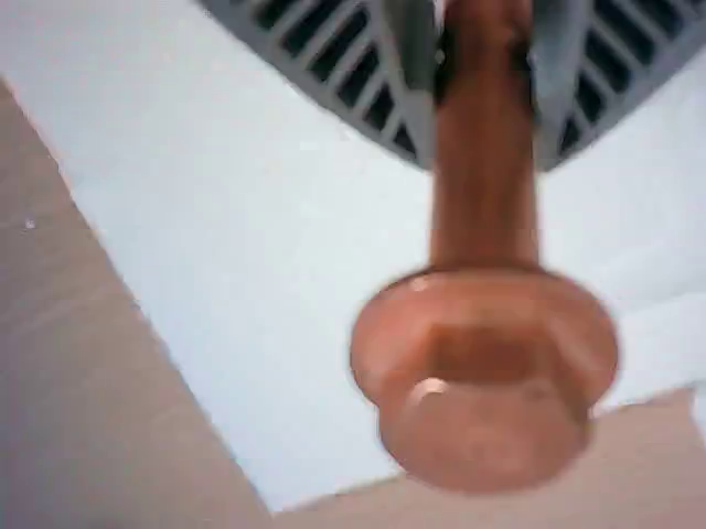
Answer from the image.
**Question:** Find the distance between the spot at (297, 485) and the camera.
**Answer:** 29.0 centimeters

